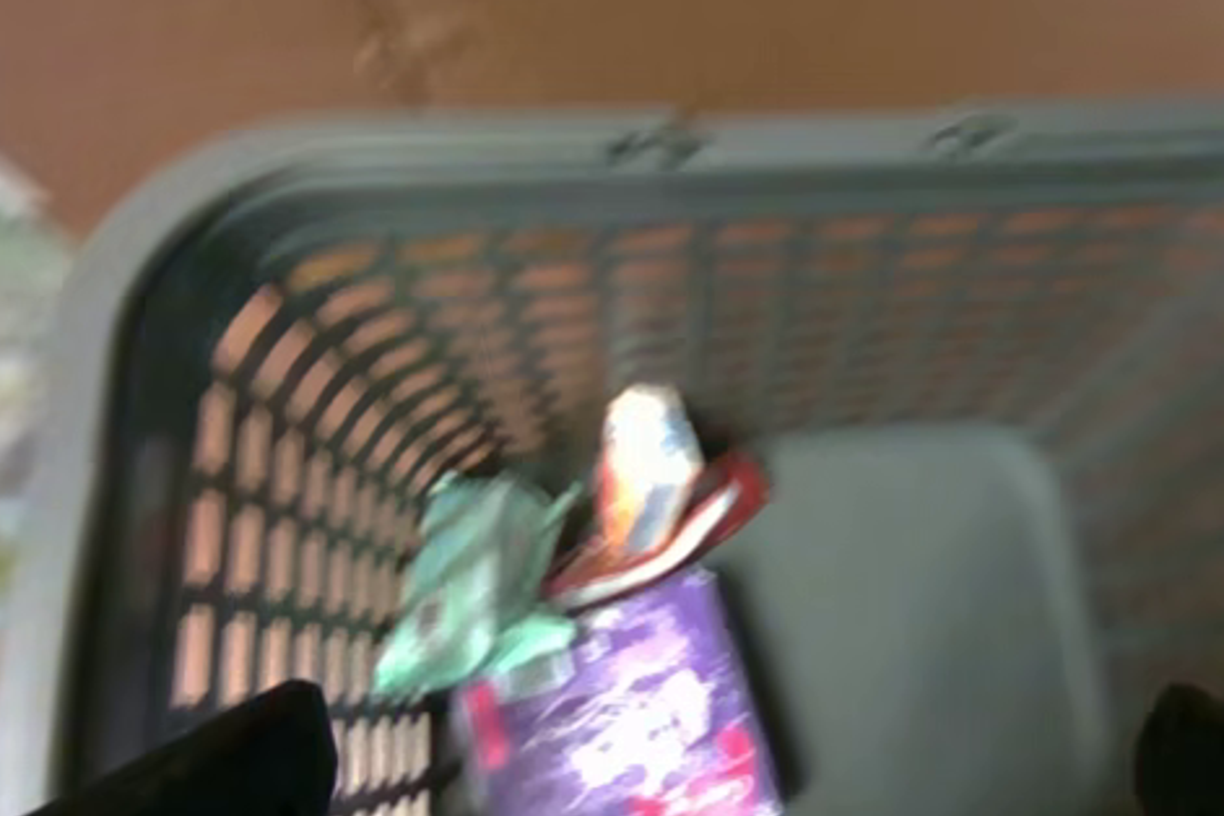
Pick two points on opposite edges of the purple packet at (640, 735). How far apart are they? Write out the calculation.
Actual span ≈ 12.9 cm
Endpoints: (477, 787), (750, 701)
Apparent span = √((750 − 477)² + (787 − 701)²) = 286 px
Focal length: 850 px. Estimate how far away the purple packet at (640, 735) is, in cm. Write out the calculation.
Distance from the camera = focal length × actual span / apparent span = 850 × 12.9 / 286 = 38.3 cm
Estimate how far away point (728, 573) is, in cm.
46.8
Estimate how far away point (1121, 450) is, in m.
0.44
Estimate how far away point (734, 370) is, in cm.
40.4
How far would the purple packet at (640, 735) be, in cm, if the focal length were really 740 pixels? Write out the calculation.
Distance from the camera = focal length × actual span / apparent span = 740 × 12.9 / 286 = 33.4 cm
